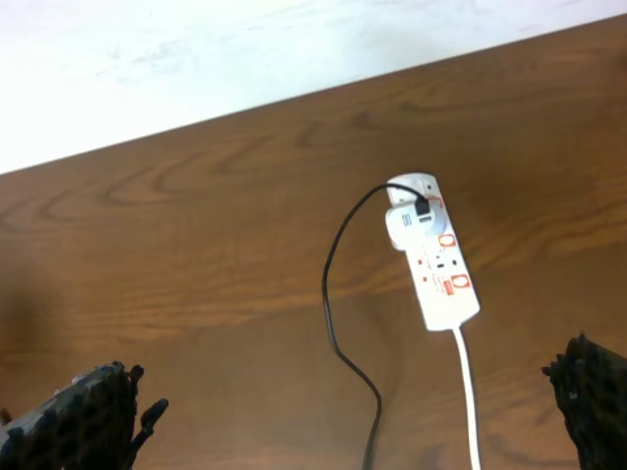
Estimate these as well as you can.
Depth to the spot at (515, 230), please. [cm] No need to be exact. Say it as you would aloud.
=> fifty-four centimetres
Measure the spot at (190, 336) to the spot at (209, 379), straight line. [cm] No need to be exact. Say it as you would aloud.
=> six centimetres
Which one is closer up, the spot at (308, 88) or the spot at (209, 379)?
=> the spot at (209, 379)
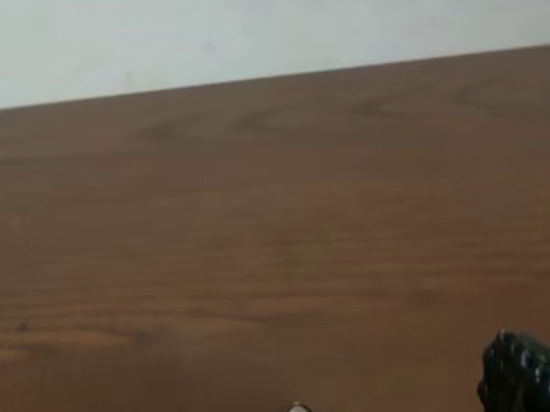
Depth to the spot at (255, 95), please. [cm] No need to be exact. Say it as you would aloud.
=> fifty-eight centimetres
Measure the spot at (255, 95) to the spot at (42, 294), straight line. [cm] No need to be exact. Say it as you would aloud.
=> thirty-one centimetres
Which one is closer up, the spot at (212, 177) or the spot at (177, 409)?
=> the spot at (177, 409)
